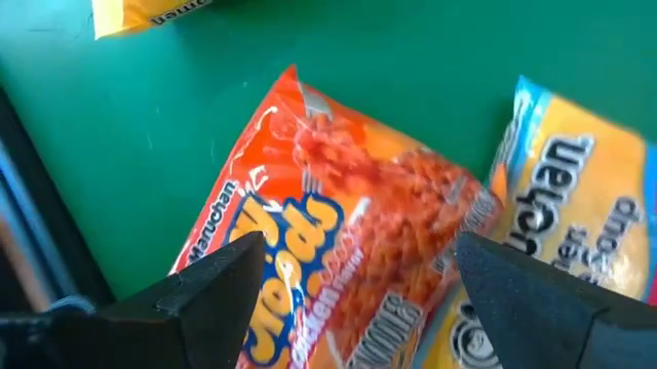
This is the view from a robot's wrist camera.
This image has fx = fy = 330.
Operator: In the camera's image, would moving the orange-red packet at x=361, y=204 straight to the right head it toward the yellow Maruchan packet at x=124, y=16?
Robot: no
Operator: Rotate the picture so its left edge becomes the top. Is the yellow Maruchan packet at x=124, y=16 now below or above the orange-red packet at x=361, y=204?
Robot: above
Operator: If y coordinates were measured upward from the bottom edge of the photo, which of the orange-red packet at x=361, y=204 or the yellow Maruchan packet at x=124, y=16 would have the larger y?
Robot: the yellow Maruchan packet
